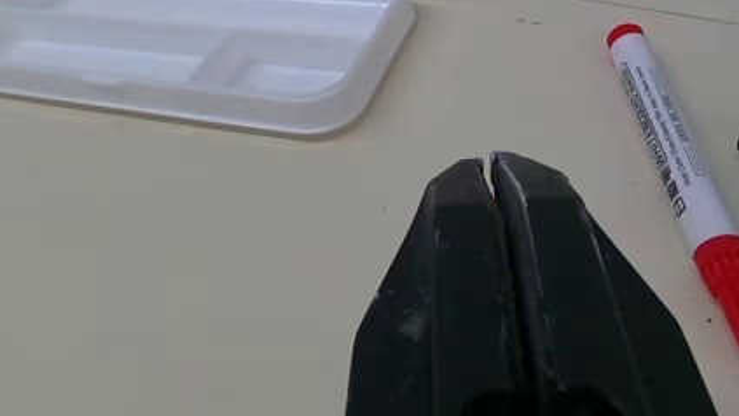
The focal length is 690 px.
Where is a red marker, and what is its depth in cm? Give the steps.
Pixel: (692, 182)
Opposite edges: (674, 210), (719, 190)
Size in pixels = √((719 − 674)² + (210 − 190)²) = 49 px
True size ≈ 1.3 cm
Depth = focal length × true size ÷ size in pixels = 690 × 1.3 ÷ 49 = 18.3 cm
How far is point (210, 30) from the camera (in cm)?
28.7
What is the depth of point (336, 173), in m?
0.217
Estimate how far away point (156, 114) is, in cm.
25.0
